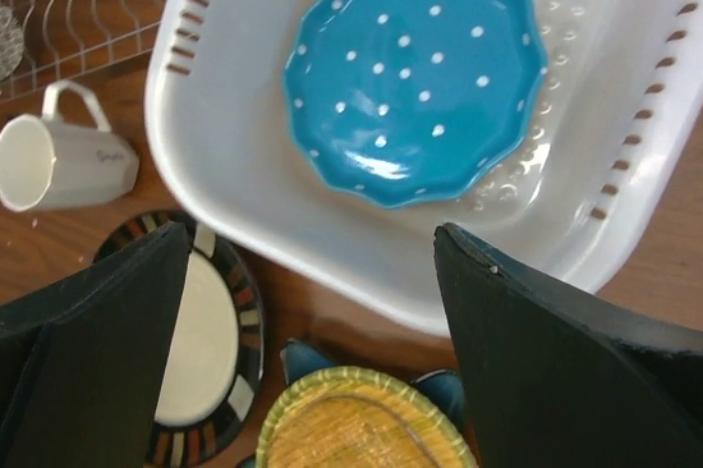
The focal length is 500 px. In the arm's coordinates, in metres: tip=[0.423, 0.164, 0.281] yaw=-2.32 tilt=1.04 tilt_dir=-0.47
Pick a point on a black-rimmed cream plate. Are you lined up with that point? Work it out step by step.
Black-rimmed cream plate: at (214, 375)
Spot straight below the gripper: (459, 223)
Offset right in the image ≈ -0.206 m
Offset up in the image ≈ -0.131 m
Image right, in the arm's axes = (cos(yaw), sin(yaw)) = (cos(-2.32), sin(-2.32)) = (-0.681, -0.732)
Image up, in the arm's axes = (-sin(yaw), cos(yaw)) = (0.732, -0.681)
Move = offset right · image right + offset up · image up = -0.206 · (-0.681, -0.732) + (-0.131) · (0.732, -0.681) = (0.044, 0.240) m
Target = tip + move = (0.423, 0.164) + (0.044, 0.240) = (0.467, 0.404) m
Distance to move = √(0.044² + 0.240²) = 0.244 m
Lined up (within 0.02 m)? 0.244 ≥ 0.02, so no
